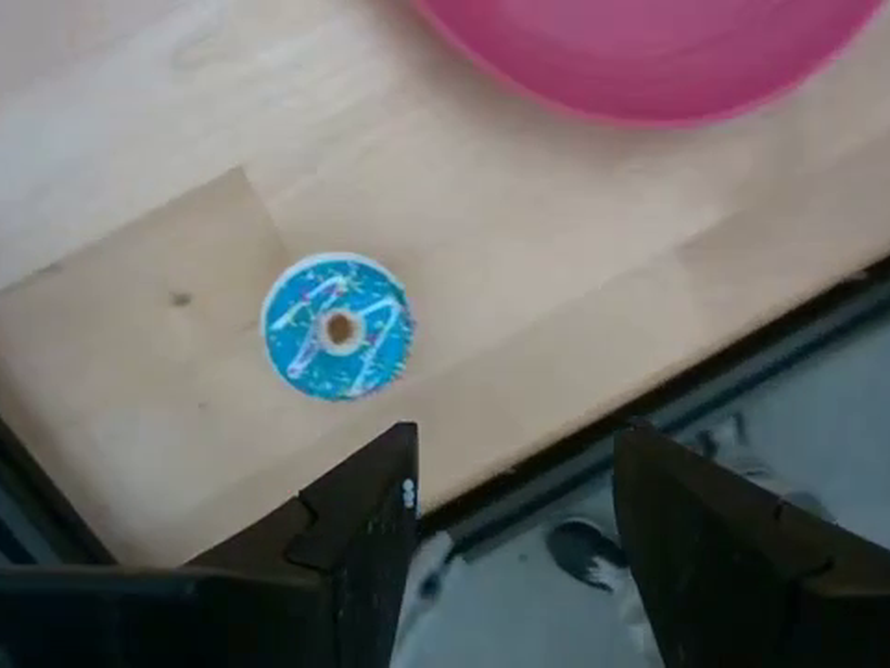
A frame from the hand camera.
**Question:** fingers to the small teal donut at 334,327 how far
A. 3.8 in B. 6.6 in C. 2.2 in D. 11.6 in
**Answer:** A

